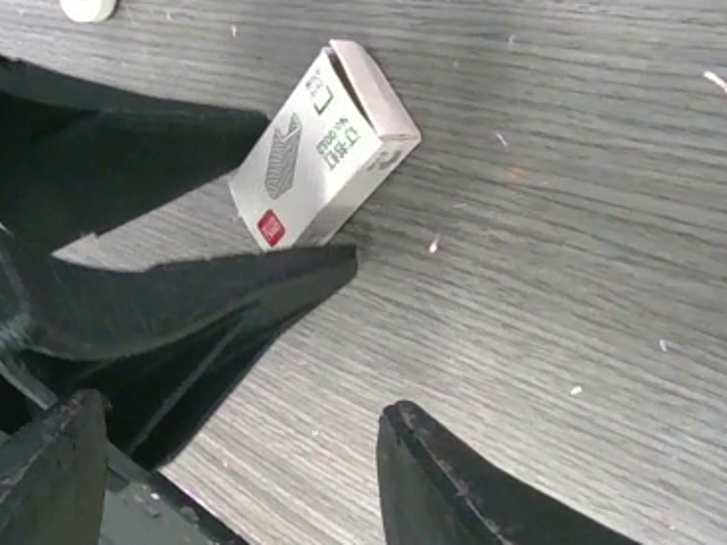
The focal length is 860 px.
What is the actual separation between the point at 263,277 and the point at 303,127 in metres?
0.046

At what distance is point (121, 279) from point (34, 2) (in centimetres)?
22.1

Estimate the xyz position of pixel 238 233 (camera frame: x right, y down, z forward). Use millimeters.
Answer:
(-41, -12, 271)

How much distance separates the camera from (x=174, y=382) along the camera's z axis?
196mm

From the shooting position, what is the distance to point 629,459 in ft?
0.626

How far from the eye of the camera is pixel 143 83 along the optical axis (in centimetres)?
29.4

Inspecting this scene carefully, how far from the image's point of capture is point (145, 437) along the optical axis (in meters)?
0.198

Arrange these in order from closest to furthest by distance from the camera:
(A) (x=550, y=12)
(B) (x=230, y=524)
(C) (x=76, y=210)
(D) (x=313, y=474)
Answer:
(A) (x=550, y=12), (C) (x=76, y=210), (D) (x=313, y=474), (B) (x=230, y=524)

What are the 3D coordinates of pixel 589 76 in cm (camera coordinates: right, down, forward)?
(4.5, -4.0, 18.3)

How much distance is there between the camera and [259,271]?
197 mm

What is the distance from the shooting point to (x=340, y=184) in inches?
8.42

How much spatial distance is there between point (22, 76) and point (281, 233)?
0.079 metres

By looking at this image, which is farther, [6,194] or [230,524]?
[230,524]

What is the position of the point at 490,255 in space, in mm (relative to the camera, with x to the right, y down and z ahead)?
(29, -4, 207)

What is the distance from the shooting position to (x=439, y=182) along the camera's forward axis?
0.214 metres

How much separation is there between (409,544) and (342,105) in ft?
0.398

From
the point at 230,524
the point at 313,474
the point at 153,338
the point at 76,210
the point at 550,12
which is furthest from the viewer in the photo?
the point at 230,524

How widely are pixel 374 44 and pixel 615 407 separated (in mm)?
105

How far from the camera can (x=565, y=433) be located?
0.201m

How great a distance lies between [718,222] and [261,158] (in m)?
0.117

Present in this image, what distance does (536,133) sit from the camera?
0.636 ft

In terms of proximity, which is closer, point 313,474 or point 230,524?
point 313,474

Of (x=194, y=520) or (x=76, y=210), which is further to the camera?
(x=194, y=520)
